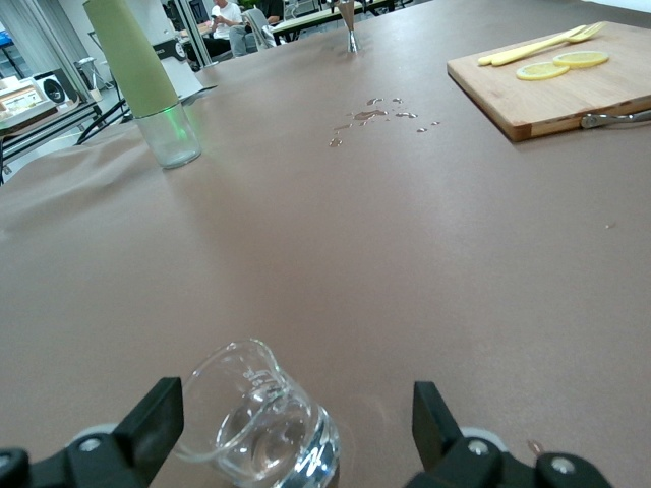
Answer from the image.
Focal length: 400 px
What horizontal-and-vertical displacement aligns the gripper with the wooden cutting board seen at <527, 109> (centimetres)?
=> Depth aside, aligning with the wooden cutting board needs a move of 21.6 cm to the right and 17.0 cm up.
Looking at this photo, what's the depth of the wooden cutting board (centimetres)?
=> The camera's distance to the wooden cutting board comes out to 39.7 cm.
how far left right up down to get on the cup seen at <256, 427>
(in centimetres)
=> Getting the TCP in line with the cup seen at <256, 427> takes 2.3 cm to the left and 3.1 cm down.
